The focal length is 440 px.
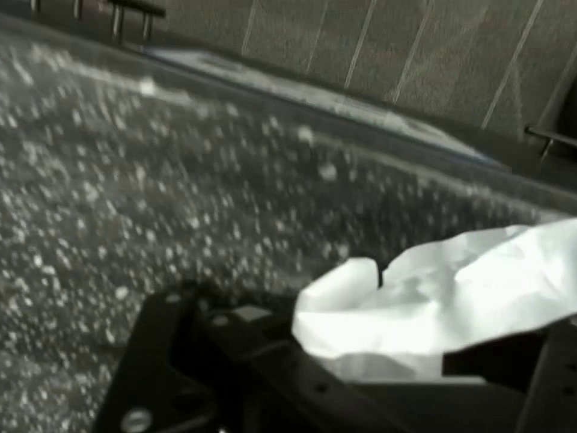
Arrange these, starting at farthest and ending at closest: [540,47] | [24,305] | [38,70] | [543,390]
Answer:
[540,47] > [24,305] > [38,70] > [543,390]

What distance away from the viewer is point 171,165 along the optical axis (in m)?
0.13

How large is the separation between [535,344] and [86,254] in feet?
0.43

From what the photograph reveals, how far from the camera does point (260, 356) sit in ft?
0.33

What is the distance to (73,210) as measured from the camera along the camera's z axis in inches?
5.35

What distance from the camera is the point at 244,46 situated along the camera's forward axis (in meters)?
0.93

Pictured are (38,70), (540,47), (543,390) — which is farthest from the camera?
(540,47)

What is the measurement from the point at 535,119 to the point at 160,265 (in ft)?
3.26

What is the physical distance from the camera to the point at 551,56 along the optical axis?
2.920 feet

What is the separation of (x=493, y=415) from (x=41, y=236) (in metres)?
0.13

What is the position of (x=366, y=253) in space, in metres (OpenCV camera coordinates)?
(0.024, 0.011, 0.134)

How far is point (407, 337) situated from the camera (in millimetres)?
113

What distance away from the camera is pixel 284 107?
4.97 inches

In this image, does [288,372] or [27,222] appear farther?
[27,222]

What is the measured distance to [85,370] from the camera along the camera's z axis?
0.16 m

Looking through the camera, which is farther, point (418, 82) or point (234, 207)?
point (418, 82)

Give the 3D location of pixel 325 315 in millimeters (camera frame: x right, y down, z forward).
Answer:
(10, 26, 117)

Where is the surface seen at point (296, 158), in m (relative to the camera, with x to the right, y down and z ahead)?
(0.002, -0.017, 0.126)

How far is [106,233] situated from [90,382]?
2.35 inches

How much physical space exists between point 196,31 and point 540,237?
3.060 feet

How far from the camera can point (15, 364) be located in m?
0.16

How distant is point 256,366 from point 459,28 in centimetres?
95.4

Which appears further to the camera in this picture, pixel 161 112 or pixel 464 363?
pixel 161 112
